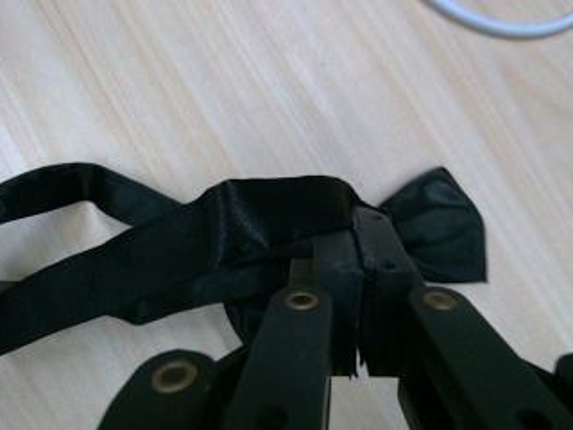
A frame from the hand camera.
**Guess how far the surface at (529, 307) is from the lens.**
0.156 m.

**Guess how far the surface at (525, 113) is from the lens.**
0.174 m.

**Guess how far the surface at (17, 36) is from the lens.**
0.156 m.

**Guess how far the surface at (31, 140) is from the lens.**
0.149 m.

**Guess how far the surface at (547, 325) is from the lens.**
0.156 m.

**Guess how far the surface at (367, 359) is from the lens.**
0.080 m.

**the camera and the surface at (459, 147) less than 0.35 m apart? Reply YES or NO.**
YES.

